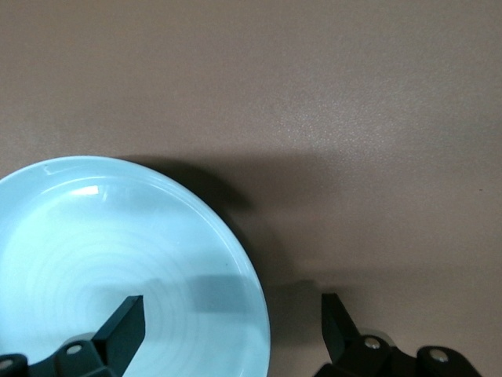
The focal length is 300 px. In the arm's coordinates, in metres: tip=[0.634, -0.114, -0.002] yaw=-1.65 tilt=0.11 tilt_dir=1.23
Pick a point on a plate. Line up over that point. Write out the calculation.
Plate: at (100, 231)
Going straight down, the gripper lands at: (234, 295)
Gap right in the picture: about -0.077 m
Gap up in the picture: about 0.036 m
Picture right, in the arm's axes = (cos(yaw), sin(yaw)) = (cos(-1.65), sin(-1.65)) = (-0.079, -0.997)
Picture up, in the arm's axes = (-sin(yaw), cos(yaw)) = (0.997, -0.079)
Move = gap right * picture right + gap up * picture up = -0.077 * (-0.079, -0.997) + 0.036 * (0.997, -0.079) = (0.042, 0.074) m
Goal = tip + move = (0.634, -0.114) + (0.042, 0.074) = (0.676, -0.040) m
Distance to move = sqrt(0.042^2 + 0.074^2) = 0.085 m
Lined up before moving (within 0.02 m)? 0.085 >= 0.02, so no
